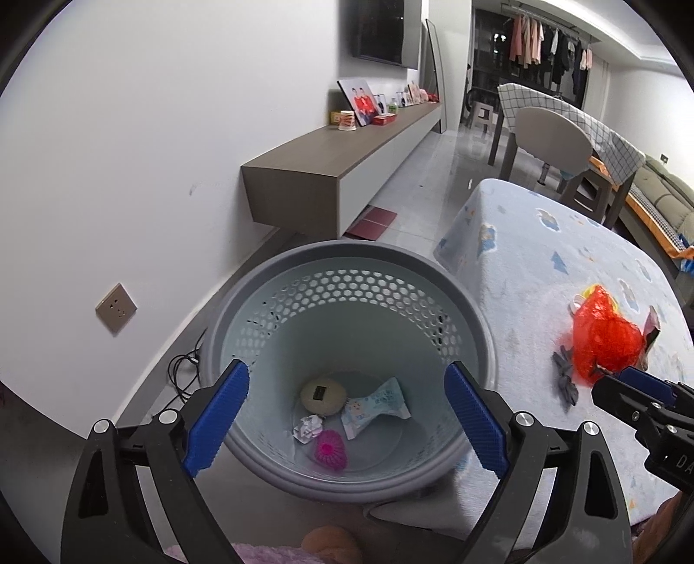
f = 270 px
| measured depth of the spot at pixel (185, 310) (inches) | 26 |
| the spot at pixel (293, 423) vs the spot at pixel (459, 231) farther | spot at pixel (459, 231) |
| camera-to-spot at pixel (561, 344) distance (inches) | 9 |
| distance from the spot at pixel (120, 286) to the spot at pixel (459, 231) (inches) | 32 |
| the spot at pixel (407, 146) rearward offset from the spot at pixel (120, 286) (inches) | 31 |
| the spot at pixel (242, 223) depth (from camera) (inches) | 31 |
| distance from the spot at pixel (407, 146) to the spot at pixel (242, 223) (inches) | 37 |
